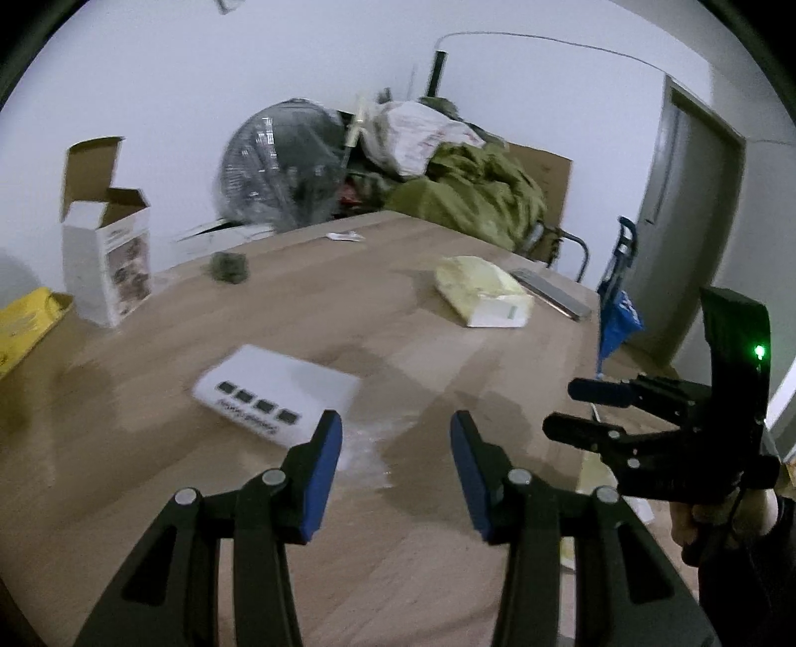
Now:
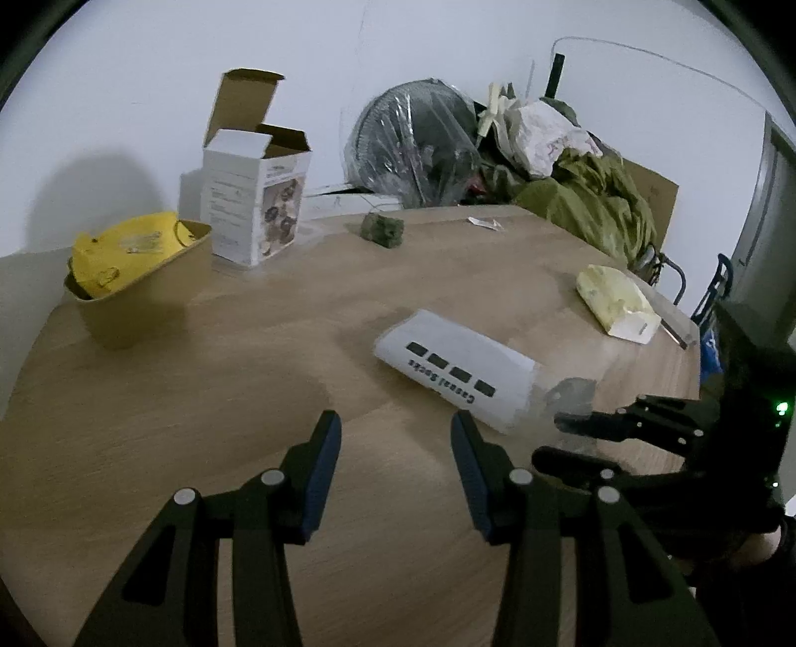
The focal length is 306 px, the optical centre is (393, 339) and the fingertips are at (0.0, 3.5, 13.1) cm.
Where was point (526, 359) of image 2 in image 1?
[346, 376]
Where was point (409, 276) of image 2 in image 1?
[249, 310]
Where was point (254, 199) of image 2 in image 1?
[100, 266]
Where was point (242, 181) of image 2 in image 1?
[89, 251]
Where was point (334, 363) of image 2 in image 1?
[161, 412]
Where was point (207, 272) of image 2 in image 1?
[75, 340]
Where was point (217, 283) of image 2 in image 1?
[80, 350]
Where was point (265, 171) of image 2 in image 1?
[104, 239]
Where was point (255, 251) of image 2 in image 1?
[112, 313]
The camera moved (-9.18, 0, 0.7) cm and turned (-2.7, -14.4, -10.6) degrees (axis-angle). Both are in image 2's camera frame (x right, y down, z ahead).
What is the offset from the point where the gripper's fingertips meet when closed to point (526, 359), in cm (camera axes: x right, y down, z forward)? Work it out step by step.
Match in image 1: (346, 376)
Lens distortion: too large to triangulate
Depth: about 24.1 cm
Right of the camera: about 11.2 cm
Down from the camera: about 1.7 cm
Offset = (right, down, depth) - fingertips = (11.2, 1.7, 24.1) - (0.0, 3.5, 13.1) = (11.2, -1.8, 11.0) cm
Between the fingers? no
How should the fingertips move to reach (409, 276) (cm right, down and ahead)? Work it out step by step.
Match in image 1: (249, 310)
Lens distortion: too large to triangulate
Depth: about 34.5 cm
Right of the camera = (x - centre x) * depth / focal length = (409 - 393) * 34.5 / 306 = 1.8 cm
Down from the camera = (y - centre y) * depth / focal length = (276 - 339) * 34.5 / 306 = -7.1 cm
Offset = (right, down, depth) - fingertips = (1.8, -7.1, 34.5) - (0.0, 3.5, 13.1) = (1.8, -10.6, 21.4) cm
Between the fingers? no
